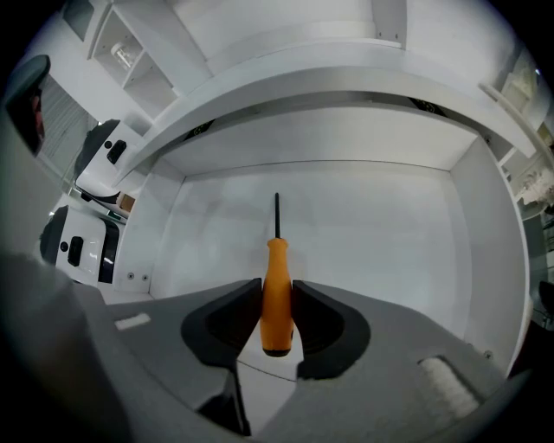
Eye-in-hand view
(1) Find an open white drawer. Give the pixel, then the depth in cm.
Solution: column 371, row 216, 14 cm
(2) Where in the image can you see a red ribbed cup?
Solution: This image doesn't seem to have a red ribbed cup in it.
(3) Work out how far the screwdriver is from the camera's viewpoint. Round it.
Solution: 10 cm
